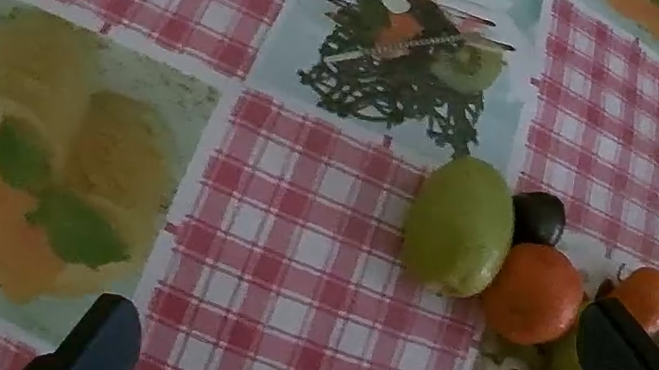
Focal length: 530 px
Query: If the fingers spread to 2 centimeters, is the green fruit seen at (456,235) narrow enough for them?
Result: nope
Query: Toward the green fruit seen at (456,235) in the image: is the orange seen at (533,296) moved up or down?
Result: up
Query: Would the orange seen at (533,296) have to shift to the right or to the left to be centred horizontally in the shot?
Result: left
